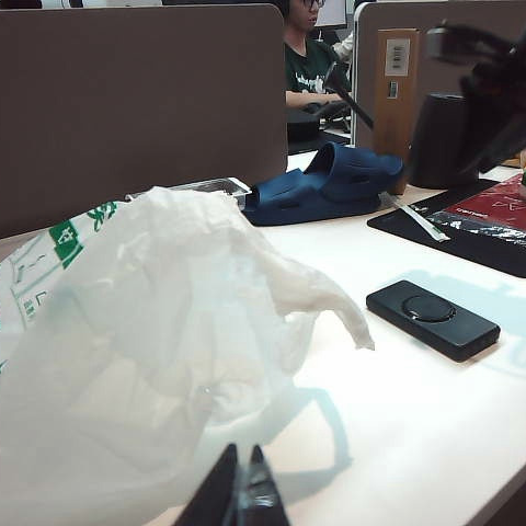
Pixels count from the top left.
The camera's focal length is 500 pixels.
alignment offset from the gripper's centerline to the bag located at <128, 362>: Left: 3.8 inches and down: 5.1 inches
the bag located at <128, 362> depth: 12.6 inches
